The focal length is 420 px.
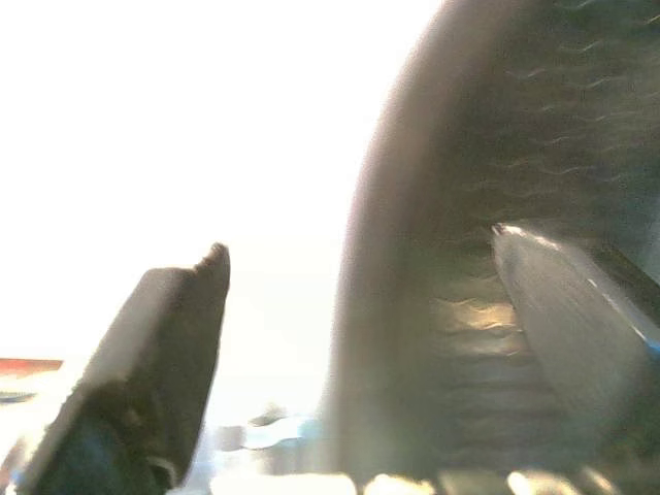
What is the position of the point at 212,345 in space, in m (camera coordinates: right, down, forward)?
(-0.022, 0.019, 0.078)

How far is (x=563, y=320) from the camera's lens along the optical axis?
7.6 cm

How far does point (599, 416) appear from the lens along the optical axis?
2.70 inches

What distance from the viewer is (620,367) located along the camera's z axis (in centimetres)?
6.5

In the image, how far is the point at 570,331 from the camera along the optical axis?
0.07 m

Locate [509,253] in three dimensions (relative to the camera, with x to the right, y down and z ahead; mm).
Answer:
(37, 2, 86)

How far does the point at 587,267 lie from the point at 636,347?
0.048 feet

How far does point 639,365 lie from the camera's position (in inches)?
2.46

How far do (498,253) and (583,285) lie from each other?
22mm

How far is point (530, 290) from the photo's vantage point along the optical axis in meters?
0.08

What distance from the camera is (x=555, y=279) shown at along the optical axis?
0.254 ft

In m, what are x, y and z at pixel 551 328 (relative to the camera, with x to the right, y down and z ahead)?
(0.042, 0.016, 0.079)

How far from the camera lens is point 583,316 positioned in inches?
2.81

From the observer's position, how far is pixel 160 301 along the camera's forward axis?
0.07 m

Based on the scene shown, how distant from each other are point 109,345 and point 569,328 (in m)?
0.08
